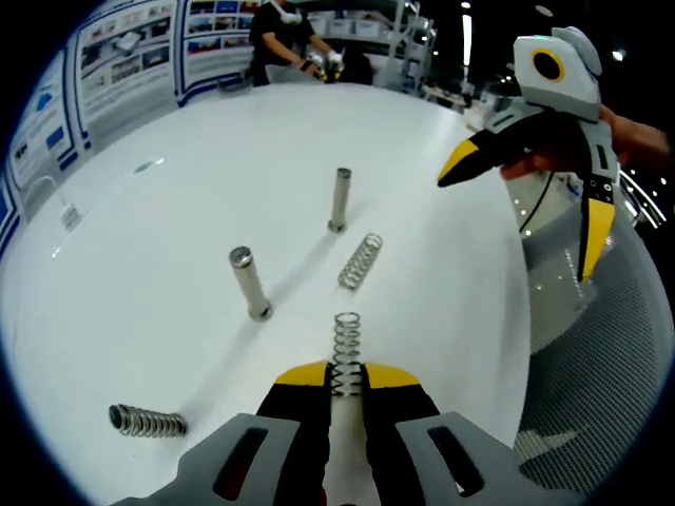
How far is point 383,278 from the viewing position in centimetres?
17.3

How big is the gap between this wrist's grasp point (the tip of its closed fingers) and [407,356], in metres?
0.045

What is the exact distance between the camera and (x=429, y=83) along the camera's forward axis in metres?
3.821

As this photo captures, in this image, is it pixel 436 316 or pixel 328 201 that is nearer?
pixel 436 316

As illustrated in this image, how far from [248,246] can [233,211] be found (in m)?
0.054

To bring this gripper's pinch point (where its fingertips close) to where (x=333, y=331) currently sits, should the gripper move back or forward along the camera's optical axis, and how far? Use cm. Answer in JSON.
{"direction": "forward", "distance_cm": 2.5}

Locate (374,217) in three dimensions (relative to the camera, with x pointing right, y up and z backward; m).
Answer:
(0.034, 0.041, -0.220)

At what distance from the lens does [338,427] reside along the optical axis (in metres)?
0.100

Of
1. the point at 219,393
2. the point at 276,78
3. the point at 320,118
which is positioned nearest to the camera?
the point at 219,393

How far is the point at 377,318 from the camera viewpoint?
0.492ft

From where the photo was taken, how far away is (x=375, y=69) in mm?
1671

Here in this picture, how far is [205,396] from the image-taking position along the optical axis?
0.097m

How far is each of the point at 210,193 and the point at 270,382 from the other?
0.697 ft

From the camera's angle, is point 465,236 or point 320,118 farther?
point 320,118

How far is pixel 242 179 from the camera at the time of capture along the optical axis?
0.241 meters

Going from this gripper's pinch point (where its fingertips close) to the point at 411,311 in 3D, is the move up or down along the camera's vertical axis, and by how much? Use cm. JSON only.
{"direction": "up", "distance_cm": 1.9}

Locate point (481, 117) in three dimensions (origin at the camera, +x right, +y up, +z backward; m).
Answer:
(0.617, 0.618, -0.693)

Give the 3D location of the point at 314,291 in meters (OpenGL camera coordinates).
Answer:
(-0.019, -0.024, -0.158)

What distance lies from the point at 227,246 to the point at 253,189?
88mm

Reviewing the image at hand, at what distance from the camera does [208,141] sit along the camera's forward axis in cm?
32.4

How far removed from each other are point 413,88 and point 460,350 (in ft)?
12.678

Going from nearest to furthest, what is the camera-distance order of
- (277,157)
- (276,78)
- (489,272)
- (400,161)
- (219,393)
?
(219,393)
(489,272)
(277,157)
(400,161)
(276,78)

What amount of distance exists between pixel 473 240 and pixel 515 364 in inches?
5.57

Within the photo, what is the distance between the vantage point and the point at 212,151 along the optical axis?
294 millimetres

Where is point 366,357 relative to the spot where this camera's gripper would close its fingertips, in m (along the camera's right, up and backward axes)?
(0.013, -0.004, -0.015)

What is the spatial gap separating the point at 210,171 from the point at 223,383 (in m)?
0.265

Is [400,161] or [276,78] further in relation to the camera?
[276,78]
